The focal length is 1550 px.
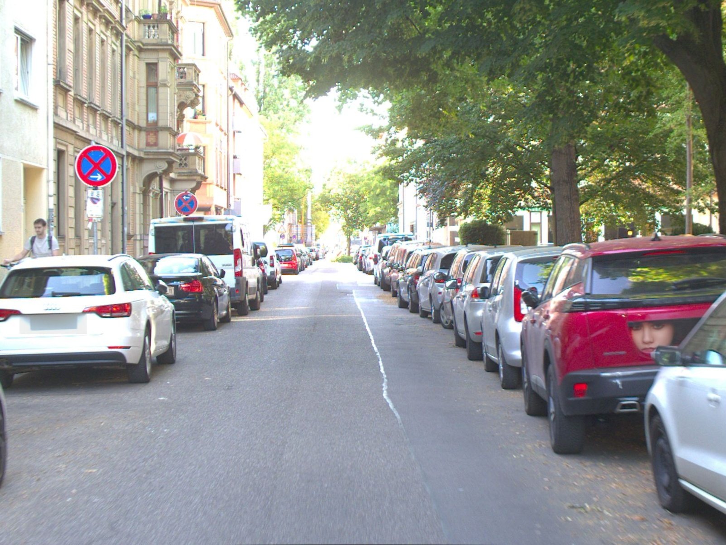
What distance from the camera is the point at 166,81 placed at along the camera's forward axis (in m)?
53.8

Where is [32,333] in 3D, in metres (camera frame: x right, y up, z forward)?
(-3.49, -0.64, 16.41)

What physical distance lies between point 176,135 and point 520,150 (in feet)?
39.7

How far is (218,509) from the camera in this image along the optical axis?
9.08m

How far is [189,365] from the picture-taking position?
65.5 ft

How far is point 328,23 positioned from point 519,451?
18469 mm

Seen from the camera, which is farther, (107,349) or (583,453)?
(107,349)

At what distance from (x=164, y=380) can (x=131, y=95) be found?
98.6 ft

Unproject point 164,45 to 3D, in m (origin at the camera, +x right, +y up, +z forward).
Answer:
(-6.56, 7.46, 51.40)

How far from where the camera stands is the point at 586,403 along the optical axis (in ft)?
35.9

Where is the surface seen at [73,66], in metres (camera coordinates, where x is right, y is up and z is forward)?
(-6.80, 4.81, 36.48)

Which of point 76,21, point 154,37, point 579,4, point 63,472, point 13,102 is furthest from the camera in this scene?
point 154,37

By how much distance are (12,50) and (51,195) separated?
17.0 feet

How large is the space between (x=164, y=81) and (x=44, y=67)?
18706 millimetres

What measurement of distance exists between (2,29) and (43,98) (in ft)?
12.0

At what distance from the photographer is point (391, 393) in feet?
52.8

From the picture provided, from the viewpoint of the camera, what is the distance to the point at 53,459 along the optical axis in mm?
11396

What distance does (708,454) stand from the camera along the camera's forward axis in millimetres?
8203

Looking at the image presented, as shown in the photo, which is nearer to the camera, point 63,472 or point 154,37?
point 63,472

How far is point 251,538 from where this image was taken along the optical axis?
8276 millimetres

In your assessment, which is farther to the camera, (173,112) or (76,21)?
(173,112)

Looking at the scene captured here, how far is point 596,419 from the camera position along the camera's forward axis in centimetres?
1115

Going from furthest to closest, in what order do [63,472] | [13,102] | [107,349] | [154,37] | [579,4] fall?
[154,37] > [13,102] > [579,4] > [107,349] > [63,472]
